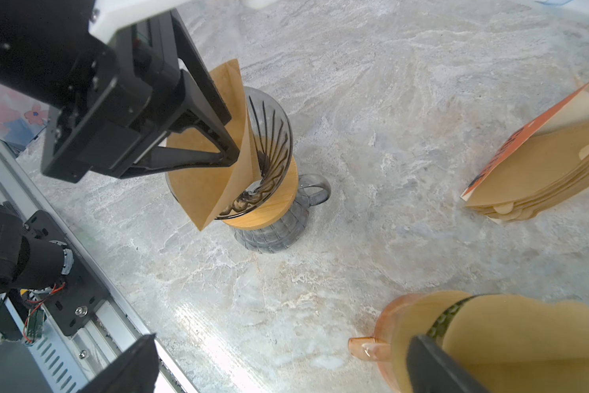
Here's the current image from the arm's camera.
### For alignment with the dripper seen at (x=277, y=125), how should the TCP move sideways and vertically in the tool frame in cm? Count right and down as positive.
[-0.3, -3.8]

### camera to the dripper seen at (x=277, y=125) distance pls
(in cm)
22.2

